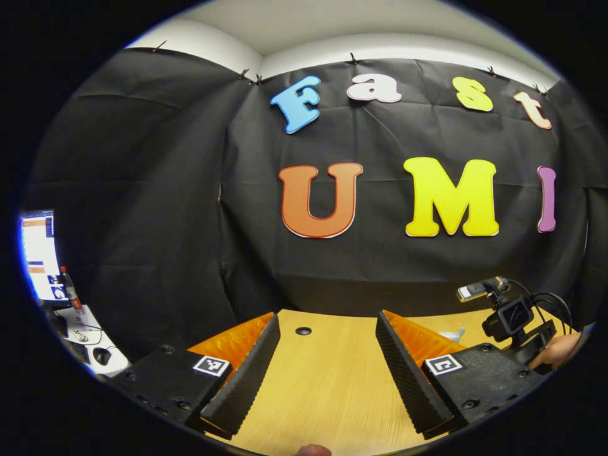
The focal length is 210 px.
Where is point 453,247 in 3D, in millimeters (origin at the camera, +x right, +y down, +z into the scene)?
(481, 70, 522)

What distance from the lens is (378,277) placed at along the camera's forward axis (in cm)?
62.6

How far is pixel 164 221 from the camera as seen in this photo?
0.548 m

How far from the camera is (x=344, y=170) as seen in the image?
669 millimetres

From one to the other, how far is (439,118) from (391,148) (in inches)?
10.56

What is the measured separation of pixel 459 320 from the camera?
48.1 cm

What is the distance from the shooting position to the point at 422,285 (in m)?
0.568

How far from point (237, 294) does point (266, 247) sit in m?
0.256

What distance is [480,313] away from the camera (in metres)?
0.471

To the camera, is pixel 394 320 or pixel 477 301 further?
pixel 477 301

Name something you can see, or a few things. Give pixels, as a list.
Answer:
- lit monitor (38, 253)
- small bottle (69, 291)
- mouse (99, 356)

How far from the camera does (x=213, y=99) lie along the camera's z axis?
65.7 cm

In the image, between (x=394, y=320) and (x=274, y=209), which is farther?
(x=274, y=209)

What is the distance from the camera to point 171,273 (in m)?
0.554

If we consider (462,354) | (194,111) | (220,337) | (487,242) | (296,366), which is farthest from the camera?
(194,111)

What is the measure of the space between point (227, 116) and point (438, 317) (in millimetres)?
1279

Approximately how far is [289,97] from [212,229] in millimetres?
736

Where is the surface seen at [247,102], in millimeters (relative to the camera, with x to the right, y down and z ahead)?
(-301, -693, 794)
